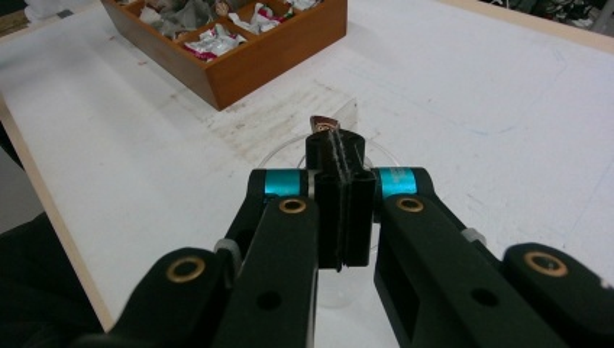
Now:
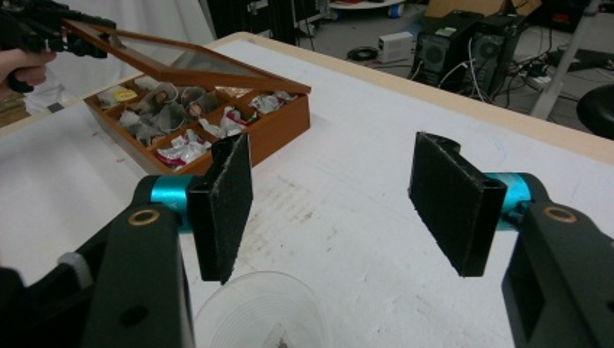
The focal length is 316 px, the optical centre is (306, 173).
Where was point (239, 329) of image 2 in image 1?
hidden
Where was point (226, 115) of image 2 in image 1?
[258, 11]
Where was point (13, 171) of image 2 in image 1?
[30, 72]
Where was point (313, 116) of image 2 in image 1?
[350, 23]
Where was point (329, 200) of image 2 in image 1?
[370, 104]
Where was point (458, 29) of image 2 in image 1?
out of view
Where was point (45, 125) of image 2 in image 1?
[57, 31]
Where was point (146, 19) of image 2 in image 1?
out of view
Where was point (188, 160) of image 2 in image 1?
[220, 53]
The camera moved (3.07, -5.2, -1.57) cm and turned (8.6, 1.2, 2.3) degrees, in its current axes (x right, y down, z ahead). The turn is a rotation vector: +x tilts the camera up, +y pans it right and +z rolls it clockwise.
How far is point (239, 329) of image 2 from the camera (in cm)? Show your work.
Same point in image 1: hidden, so can't triangulate
Estimated depth ≈ 19.1 cm
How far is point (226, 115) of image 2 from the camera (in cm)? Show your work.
Same point in image 1: (258, 11)
Lens distortion: small
Without the rotation = (258, 11) rotated by (-8.6, -1.2, -2.3) degrees = (249, 69)
Shift in y = 69 − 115 = -46 px
Pixels from centre = 69 − 173 = -104 px
Depth = (focal length × move down − pixels from centre × move ahead) ÷ shift = (316 × (-5.2) − (-104) × (-1.57)) ÷ (-46) = (-1643.2 − 163.28) ÷ (-46) = -1806.48 ÷ (-46) = 39.3 cm
